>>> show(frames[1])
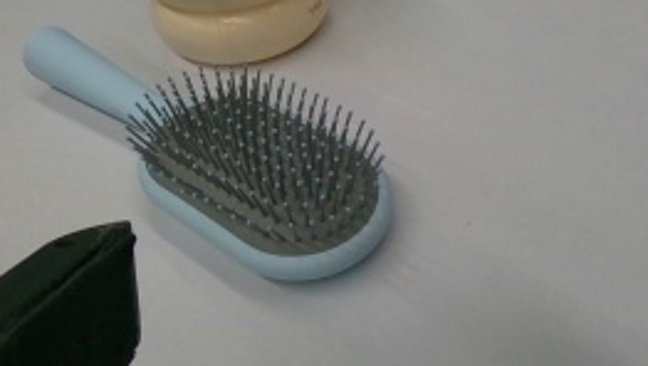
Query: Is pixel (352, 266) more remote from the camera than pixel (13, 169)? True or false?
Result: False
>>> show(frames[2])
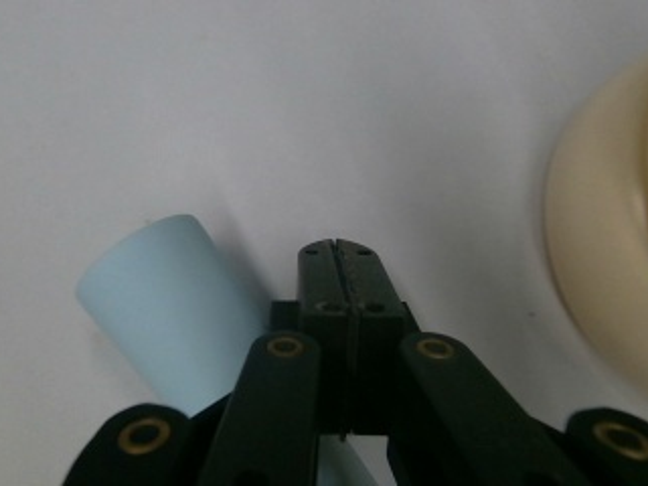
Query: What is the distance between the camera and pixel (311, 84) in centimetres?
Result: 13.0 centimetres
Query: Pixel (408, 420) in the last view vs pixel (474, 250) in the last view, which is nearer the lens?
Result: Pixel (408, 420) in the last view
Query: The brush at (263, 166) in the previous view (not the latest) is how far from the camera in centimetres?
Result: 21.4 centimetres
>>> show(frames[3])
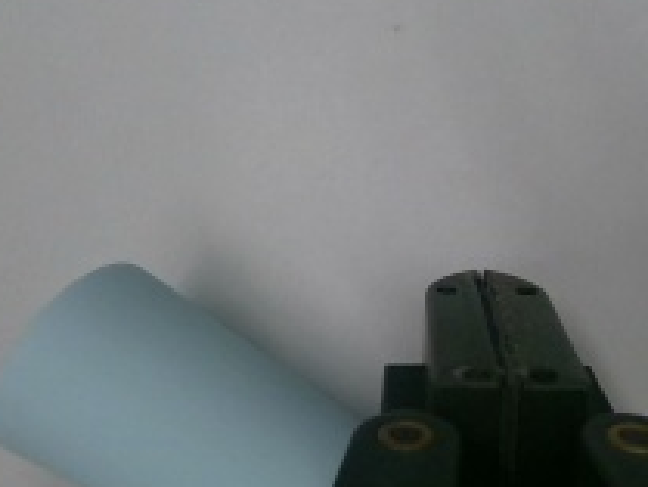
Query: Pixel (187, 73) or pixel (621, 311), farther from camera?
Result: Pixel (187, 73)
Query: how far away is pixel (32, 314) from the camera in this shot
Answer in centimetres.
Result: 12.4 centimetres
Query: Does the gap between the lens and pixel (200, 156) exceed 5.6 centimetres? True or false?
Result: True
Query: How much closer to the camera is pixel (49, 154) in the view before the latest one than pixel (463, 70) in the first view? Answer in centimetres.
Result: 16.6 centimetres
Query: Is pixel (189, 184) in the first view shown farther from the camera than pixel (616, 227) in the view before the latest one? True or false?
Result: True
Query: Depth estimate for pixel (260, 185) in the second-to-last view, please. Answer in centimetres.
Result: 12.1 centimetres
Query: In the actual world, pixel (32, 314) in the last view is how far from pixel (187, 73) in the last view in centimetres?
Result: 5.2 centimetres
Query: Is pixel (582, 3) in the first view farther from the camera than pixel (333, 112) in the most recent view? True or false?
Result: True
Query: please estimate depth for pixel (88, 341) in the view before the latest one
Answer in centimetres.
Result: 10.6 centimetres
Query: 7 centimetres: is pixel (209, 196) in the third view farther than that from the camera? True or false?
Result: True
